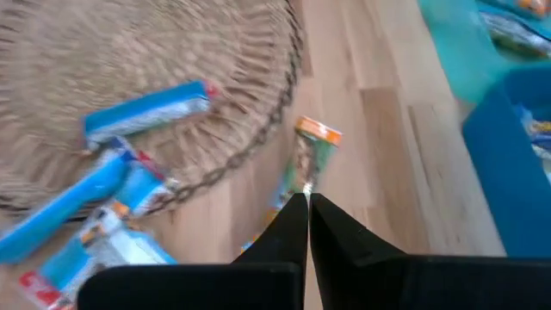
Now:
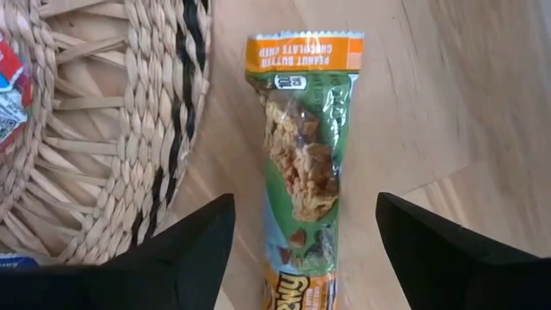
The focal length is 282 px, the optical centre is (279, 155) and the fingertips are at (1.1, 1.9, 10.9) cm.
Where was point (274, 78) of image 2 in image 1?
[304, 133]
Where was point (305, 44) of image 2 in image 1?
[319, 126]
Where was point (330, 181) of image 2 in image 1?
[313, 175]
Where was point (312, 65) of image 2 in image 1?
[320, 134]
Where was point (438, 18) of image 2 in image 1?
[371, 142]
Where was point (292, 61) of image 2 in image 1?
[313, 129]
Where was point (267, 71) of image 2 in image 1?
[303, 130]
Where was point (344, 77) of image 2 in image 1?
[330, 144]
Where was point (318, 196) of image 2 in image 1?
[305, 179]
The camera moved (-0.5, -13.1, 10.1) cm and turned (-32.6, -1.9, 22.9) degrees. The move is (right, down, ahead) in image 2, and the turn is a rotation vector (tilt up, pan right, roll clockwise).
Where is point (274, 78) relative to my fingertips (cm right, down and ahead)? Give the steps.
In image 1: (304, 133)
Lens distortion: small
With the camera's turn undone = (304, 133) rotated by (32.6, 1.9, -22.9) degrees = (270, -67)
Disparity in y = -67 − 78 = -145 px
Pixels from centre = -67 − 155 = -222 px
Depth = (focal length × move down − pixels from centre × move ahead) ÷ disparity = (282 × (-13.1) − (-222) × 10.1) ÷ (-145) = (-3694.2 − (-2242.2)) ÷ (-145) = -1452 ÷ (-145) = 10.0 cm
Right of the camera = (x − centre x) × depth ÷ focal length = (274 − 279) × 10.0 ÷ 282 = -0.2 cm
Down from the camera = (y − centre y) × depth ÷ focal length = (78 − 155) × 10.0 ÷ 282 = -2.7 cm
From the fingertips = (right, down, depth) − fingertips = (-0.2, -2.7, 10.0) − (1.1, 1.9, 10.9) = (-1.3, -4.6, -0.9) cm
Would the fingertips close on that exact spot? no
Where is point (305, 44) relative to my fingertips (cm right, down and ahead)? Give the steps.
In image 1: (319, 126)
Lens distortion: small
With the camera's turn undone = (319, 126) rotated by (32.6, 1.9, -22.9) degrees = (284, -87)
Disparity in y = -87 − 44 = -131 px
Pixels from centre = -87 − 155 = -242 px
Depth = (focal length × move down − pixels from centre × move ahead) ÷ disparity = (282 × (-13.1) − (-242) × 10.1) ÷ (-131) = (-3694.2 − (-2444.2)) ÷ (-131) = -1250 ÷ (-131) = 9.5 cm
Right of the camera = (x − centre x) × depth ÷ focal length = (305 − 279) × 9.5 ÷ 282 = 0.9 cm
Down from the camera = (y − centre y) × depth ÷ focal length = (44 − 155) × 9.5 ÷ 282 = -3.7 cm
From the fingertips = (right, down, depth) − fingertips = (0.9, -3.7, 9.5) − (1.1, 1.9, 10.9) = (-0.2, -5.6, -1.4) cm
Would the fingertips close on that exact spot? no
